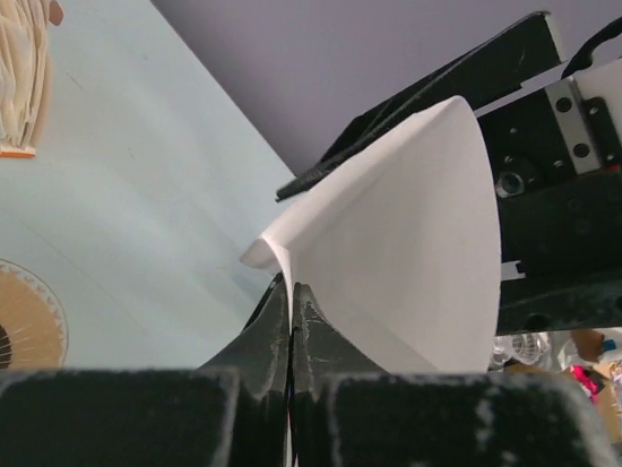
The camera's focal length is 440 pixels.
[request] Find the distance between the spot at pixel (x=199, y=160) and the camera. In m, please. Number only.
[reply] 0.674
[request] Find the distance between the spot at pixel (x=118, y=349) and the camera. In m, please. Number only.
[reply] 0.474
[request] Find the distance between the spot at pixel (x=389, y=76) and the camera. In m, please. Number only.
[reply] 0.743
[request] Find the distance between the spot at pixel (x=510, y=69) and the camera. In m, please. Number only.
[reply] 0.174
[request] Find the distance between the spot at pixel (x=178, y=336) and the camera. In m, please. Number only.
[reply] 0.534
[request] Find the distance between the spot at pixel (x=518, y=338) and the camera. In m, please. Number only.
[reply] 1.019
